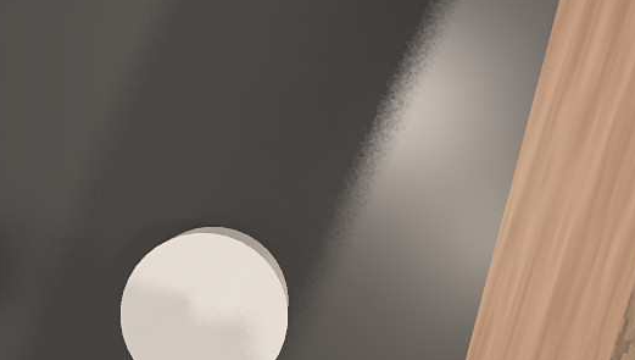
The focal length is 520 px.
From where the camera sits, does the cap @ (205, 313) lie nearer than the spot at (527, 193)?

yes

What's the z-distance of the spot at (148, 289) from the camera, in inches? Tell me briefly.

Depth: 6.9 inches.

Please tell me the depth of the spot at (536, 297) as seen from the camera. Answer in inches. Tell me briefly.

About 8.1 inches.

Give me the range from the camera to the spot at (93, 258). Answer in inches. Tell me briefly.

About 7.7 inches from the camera.

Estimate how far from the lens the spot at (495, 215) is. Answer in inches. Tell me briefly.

Its depth is about 8.0 inches.

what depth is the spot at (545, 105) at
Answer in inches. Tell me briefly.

I'd estimate 8.0 inches.

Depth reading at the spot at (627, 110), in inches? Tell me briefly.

8.1 inches, roughly.

